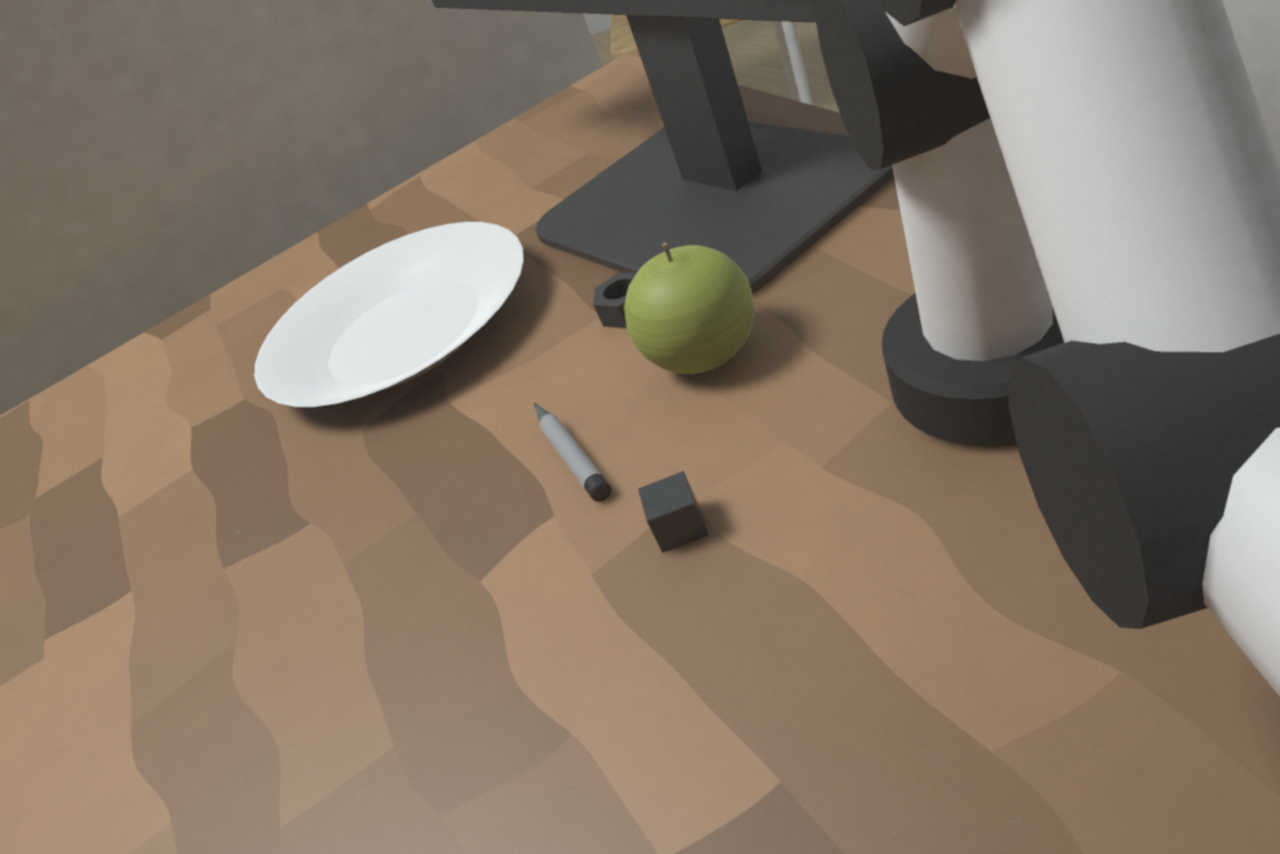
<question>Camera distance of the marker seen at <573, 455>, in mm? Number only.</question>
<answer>474</answer>
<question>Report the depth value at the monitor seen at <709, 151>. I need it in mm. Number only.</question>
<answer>612</answer>
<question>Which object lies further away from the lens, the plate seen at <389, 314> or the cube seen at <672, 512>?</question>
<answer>plate</answer>
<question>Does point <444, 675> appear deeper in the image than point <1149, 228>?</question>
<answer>Yep</answer>
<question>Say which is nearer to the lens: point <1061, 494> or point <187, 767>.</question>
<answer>point <1061, 494></answer>
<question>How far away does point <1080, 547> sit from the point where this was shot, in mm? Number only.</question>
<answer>236</answer>
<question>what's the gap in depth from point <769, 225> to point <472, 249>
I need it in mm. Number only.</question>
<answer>103</answer>
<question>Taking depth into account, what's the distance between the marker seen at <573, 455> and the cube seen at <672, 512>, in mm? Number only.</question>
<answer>86</answer>
